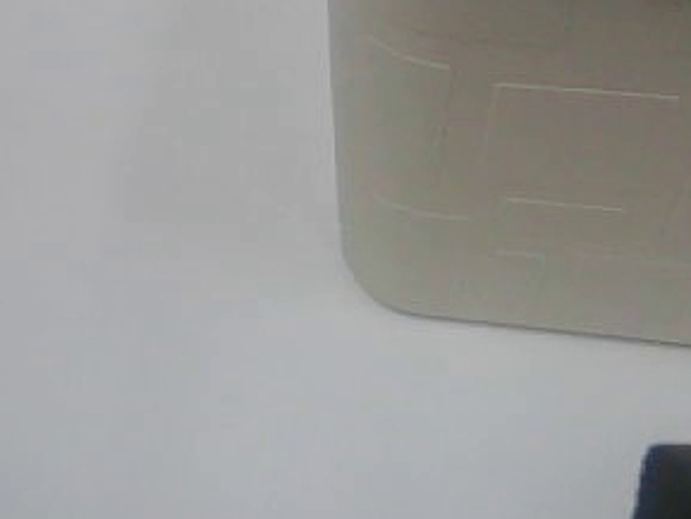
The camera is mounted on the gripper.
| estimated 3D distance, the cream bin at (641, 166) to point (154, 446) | 17.4 centimeters |
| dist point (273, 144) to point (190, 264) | 6.5 centimeters |
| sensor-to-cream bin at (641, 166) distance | 33.2 centimeters |
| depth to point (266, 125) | 46.9 centimeters |
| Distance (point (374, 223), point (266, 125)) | 10.6 centimeters |
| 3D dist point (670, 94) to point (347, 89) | 8.6 centimeters |
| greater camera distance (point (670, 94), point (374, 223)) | Point (374, 223) |
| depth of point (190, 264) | 42.8 centimeters |
